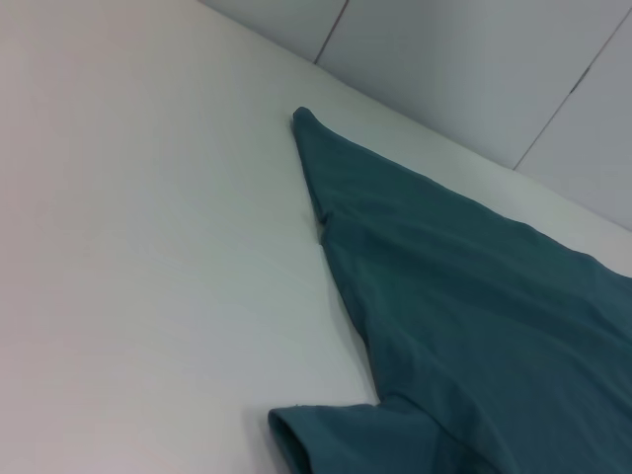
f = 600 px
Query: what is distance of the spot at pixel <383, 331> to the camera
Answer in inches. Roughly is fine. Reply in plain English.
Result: Measured from the camera, the spot at pixel <383, 331> is 13 in away.
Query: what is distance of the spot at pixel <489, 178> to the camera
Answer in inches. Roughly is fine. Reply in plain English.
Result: Measured from the camera, the spot at pixel <489, 178> is 35 in away.
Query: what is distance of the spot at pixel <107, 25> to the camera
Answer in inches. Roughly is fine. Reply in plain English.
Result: Measured from the camera, the spot at pixel <107, 25> is 23 in away.
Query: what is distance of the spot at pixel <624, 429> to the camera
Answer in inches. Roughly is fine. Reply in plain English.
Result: Measured from the camera, the spot at pixel <624, 429> is 16 in away.
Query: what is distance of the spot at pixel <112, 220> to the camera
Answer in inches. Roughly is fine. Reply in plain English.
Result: Measured from the camera, the spot at pixel <112, 220> is 12 in away.
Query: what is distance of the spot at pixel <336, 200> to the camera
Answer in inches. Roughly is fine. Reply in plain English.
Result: Measured from the camera, the spot at pixel <336, 200> is 19 in away.
